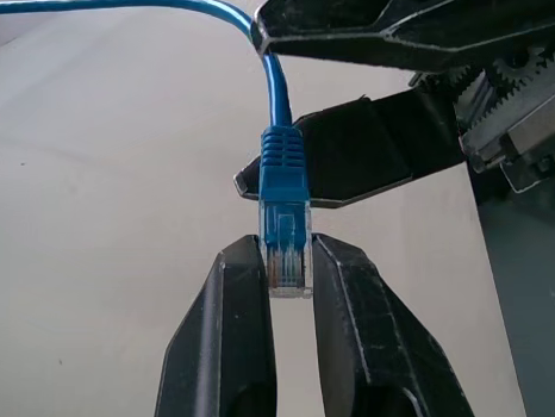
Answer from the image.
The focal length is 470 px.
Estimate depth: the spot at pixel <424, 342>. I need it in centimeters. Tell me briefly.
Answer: Estimated at 6.7 cm.
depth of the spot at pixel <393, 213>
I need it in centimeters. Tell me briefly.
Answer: Looks like 29.2 cm.
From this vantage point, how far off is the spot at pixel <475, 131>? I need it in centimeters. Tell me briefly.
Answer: Roughly 12.9 cm.
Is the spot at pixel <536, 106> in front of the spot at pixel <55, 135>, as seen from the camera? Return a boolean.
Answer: True
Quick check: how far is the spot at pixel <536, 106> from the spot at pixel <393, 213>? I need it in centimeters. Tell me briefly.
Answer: Roughly 18.7 cm in a straight line.
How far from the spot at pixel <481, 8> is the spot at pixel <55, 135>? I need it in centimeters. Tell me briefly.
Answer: approx 27.9 cm
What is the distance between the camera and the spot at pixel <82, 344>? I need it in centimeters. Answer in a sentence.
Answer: It's about 18.3 cm away.
